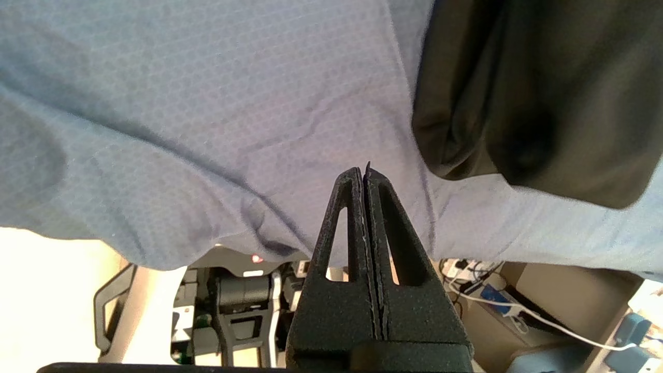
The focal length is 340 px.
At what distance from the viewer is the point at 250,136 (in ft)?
0.900

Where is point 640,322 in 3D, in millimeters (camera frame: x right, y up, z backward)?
(975, -411, -1052)

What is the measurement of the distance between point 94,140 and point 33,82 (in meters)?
0.045

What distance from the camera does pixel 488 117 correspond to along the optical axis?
0.296 metres

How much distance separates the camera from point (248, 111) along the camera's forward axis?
264mm

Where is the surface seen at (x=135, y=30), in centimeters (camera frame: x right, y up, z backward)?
(-12.3, 10.2, -21.1)

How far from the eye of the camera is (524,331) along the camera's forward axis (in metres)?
1.228

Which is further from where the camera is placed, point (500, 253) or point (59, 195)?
point (500, 253)

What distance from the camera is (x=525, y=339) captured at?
122.1cm

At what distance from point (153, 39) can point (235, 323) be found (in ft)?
2.220

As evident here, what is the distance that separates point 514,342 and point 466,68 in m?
1.282

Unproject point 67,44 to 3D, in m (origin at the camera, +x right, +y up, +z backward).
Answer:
(-0.158, 0.088, -0.201)

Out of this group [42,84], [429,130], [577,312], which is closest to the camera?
[42,84]

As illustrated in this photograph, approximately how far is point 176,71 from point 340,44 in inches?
4.92

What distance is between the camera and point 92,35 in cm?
20.4

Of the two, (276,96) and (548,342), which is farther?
(548,342)

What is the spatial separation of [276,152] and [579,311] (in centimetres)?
127.4

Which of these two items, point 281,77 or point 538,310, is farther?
point 538,310

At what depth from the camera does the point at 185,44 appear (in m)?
0.226

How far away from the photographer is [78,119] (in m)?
0.213

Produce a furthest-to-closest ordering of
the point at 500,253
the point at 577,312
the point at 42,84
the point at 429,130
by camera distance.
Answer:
the point at 577,312, the point at 500,253, the point at 429,130, the point at 42,84

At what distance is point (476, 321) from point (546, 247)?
930mm

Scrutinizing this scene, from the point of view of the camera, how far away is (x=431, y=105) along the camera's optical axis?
310 millimetres
